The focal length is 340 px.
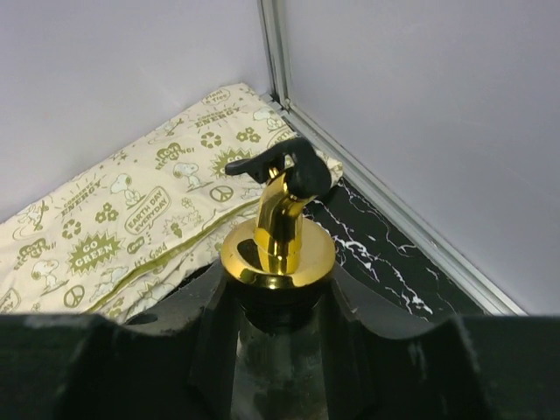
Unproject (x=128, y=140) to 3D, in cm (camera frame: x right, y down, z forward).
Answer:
(-24.8, -11.7, 54.5)

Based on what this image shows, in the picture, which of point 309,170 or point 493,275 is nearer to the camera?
point 309,170

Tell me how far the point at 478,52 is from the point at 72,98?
0.481 m

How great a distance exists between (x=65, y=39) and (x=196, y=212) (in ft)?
0.841

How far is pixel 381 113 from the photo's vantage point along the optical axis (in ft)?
1.511

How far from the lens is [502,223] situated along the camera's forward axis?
38.7 cm

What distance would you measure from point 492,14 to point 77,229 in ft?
1.756

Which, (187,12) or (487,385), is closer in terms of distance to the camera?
(487,385)

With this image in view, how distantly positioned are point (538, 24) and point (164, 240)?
1.416 ft

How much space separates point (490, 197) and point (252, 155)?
31.4 cm

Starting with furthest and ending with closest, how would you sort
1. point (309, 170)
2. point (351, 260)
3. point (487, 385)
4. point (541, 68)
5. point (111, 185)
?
point (111, 185), point (351, 260), point (541, 68), point (309, 170), point (487, 385)

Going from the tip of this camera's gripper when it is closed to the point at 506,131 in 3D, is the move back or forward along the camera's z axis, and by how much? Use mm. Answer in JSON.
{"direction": "forward", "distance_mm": 171}

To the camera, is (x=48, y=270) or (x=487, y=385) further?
(x=48, y=270)

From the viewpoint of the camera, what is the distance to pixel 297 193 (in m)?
0.093

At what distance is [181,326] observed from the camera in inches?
2.71

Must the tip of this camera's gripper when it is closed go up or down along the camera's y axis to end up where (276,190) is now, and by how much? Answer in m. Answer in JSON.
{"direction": "up", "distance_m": 0.026}

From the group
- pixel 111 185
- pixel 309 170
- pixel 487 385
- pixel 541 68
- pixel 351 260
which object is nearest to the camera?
pixel 487 385

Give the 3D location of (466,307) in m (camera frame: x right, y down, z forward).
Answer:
(0.216, 0.110, 0.400)

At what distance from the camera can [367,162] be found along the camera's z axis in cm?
55.9

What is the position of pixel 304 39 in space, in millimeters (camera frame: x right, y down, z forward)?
(31, -261, 512)

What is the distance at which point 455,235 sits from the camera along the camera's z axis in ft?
1.553

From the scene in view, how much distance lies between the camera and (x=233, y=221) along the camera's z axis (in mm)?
461

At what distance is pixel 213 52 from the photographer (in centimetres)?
52.8

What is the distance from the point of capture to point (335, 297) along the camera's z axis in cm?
9.2

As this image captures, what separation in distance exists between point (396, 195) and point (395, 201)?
0.013 m

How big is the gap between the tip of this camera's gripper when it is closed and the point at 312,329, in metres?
0.033

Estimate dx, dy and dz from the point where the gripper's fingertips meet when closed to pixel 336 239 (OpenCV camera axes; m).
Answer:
(0.073, 0.015, 0.313)
